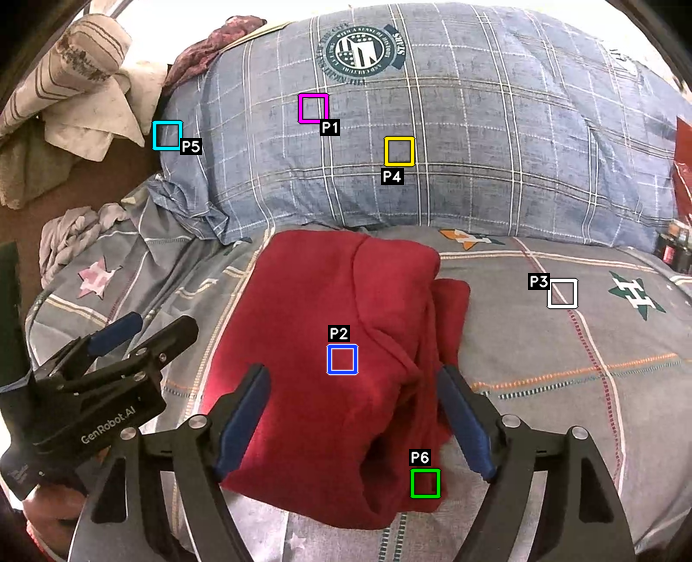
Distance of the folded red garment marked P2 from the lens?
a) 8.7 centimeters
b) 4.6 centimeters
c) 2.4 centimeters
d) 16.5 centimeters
d
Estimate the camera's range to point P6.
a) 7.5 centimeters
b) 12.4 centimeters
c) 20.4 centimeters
b
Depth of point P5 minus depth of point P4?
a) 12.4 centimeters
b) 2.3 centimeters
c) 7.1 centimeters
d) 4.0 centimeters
c
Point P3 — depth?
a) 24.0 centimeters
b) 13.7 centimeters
a
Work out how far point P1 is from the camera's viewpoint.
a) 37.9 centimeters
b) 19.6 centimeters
a
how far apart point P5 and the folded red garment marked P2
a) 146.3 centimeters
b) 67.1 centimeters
b
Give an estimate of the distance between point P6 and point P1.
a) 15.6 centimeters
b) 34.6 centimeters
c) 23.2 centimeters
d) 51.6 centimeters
d
